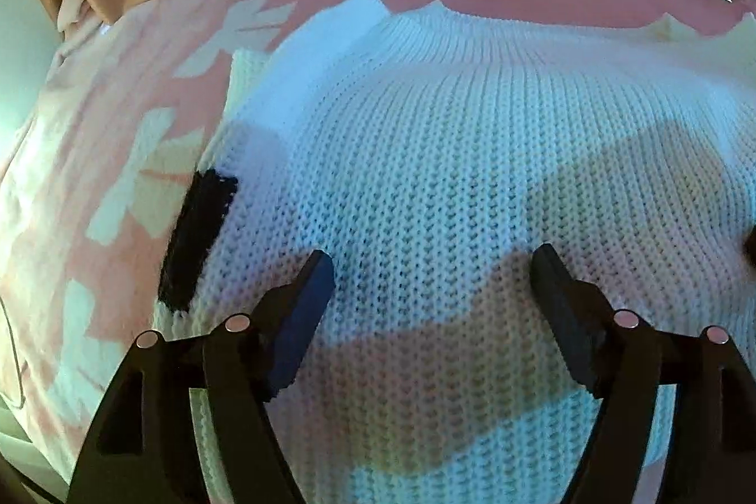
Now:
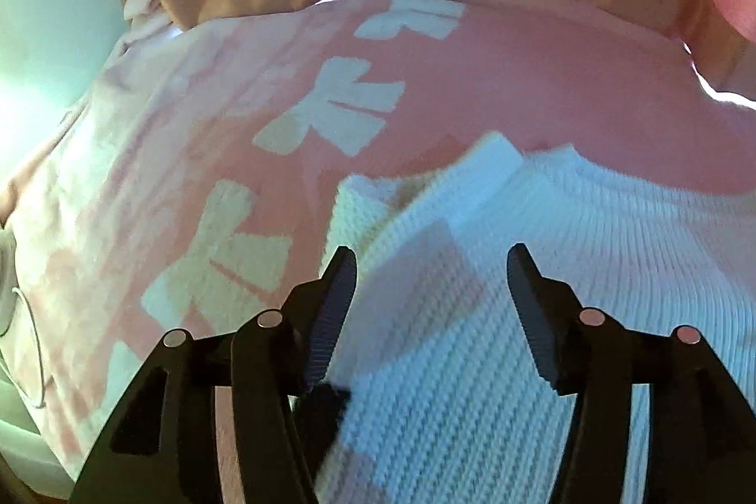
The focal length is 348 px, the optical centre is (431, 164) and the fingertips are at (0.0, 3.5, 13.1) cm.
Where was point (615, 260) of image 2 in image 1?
[484, 63]
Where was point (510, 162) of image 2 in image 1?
[378, 17]
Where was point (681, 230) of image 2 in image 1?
[563, 46]
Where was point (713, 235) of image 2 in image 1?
[604, 51]
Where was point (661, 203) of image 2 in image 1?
[539, 32]
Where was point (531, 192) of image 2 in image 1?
[399, 31]
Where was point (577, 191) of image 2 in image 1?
[445, 27]
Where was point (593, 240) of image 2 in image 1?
[464, 56]
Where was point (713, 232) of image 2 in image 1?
[604, 49]
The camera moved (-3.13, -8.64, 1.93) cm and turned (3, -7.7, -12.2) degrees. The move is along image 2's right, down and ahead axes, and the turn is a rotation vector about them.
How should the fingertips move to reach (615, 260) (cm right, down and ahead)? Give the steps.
Match in image 1: (484, 63)
Lens distortion: too large to triangulate
Depth ≈ 16.1 cm
Right of the camera ≈ 9.7 cm
Down from the camera ≈ 5.1 cm
Offset = (right, down, depth) − fingertips = (9.7, 5.1, 16.1) − (0.0, 3.5, 13.1) = (9.7, 1.6, 3.0) cm
Between the fingers? no
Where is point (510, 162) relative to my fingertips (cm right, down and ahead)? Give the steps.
Match in image 1: (378, 17)
Lens distortion: too large to triangulate
Depth ≈ 19.5 cm
Right of the camera = (x − centre x) × depth / focal length = (510 − 431) × 19.5 / 348 = 4.4 cm
Down from the camera = (y − centre y) × depth / focal length = (162 − 164) × 19.5 / 348 = -0.1 cm
Offset = (right, down, depth) − fingertips = (4.4, -0.1, 19.5) − (0.0, 3.5, 13.1) = (4.4, -3.6, 6.4) cm
Between the fingers? no
